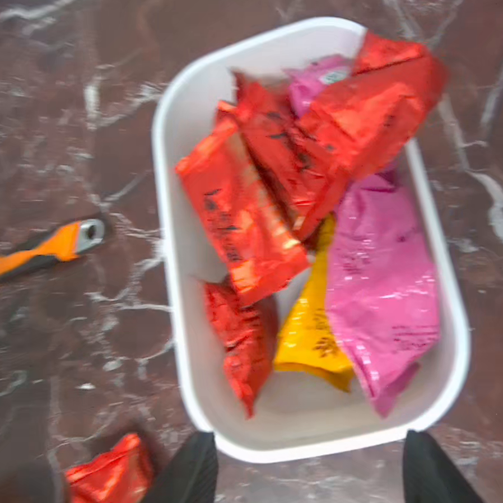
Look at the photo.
1. Pulling the magenta tea bag near [381, 269] to centre it in the picture: is the trailing edge its right or left side?
right
2. To slide the magenta tea bag near [381, 269] toward the centre of the photo, which side of it should I push, right or left?
right
3. Hit the red sachet near [366, 115] sideways toward the farthest side edge of the frame. Which way is that, right or left?
left
